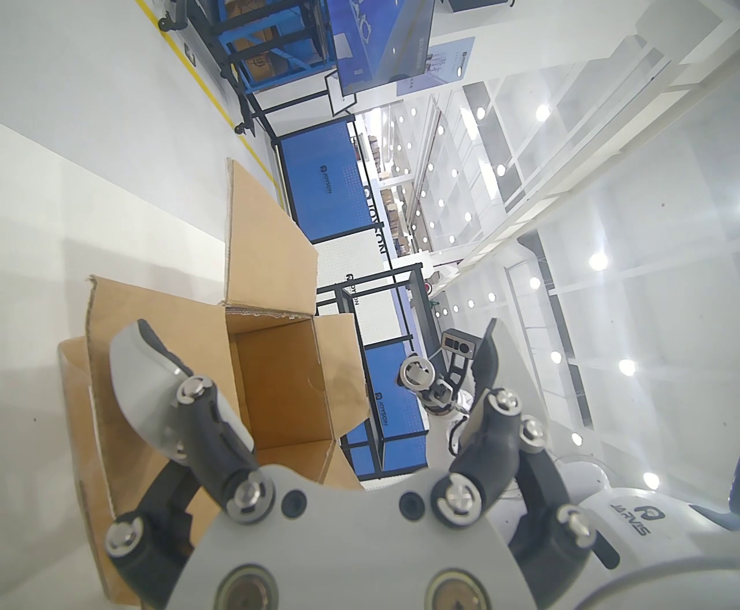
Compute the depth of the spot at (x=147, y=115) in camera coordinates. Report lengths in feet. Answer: 4.1
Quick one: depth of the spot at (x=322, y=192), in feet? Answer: 10.9
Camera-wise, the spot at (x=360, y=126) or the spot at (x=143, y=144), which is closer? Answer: spot at (x=143, y=144)
